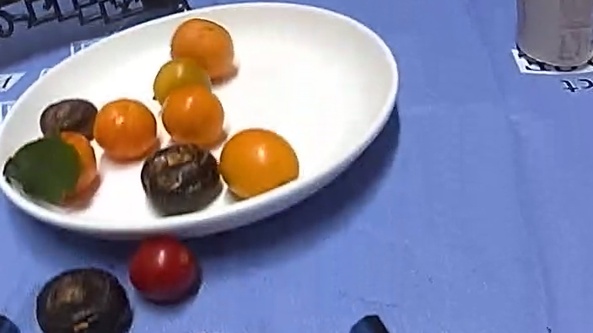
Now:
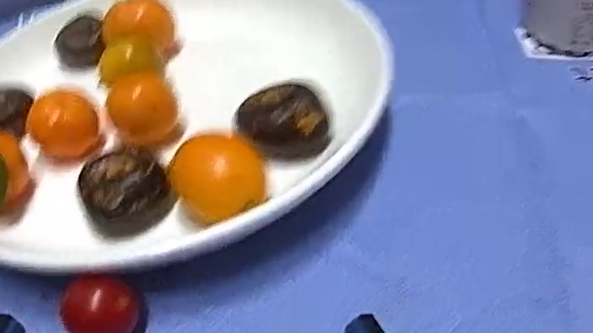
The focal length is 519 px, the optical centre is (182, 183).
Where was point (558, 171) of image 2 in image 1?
[544, 161]
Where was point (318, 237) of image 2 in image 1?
[341, 214]
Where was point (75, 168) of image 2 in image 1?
[135, 164]
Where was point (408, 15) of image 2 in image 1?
[418, 41]
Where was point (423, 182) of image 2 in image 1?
[427, 172]
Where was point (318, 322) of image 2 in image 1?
[341, 280]
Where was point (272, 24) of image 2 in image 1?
[300, 49]
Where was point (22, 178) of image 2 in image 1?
[92, 170]
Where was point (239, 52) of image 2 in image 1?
[273, 74]
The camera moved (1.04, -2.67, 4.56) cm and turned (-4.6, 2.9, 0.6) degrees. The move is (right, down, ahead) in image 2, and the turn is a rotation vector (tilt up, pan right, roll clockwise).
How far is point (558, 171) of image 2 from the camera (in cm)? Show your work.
Match in image 1: (544, 161)
Lens distortion: too large to triangulate
Estimated depth: about 19.0 cm
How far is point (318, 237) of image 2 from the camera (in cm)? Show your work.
Match in image 1: (341, 214)
Lens distortion: small
With the camera's turn undone = (341, 214) rotated by (4.6, -2.9, -0.6) degrees = (313, 171)
Disparity in y = 171 - 237 = -66 px
Pixels from centre = 171 - 183 = -12 px
Depth = (focal length * move down - pixels from centre * move ahead) / disparity = (519 * (-2.67) - (-12) * 4.56) / (-66) = (-1385.73 - (-54.72)) / (-66) = -1331.01 / (-66) = 20.2 cm
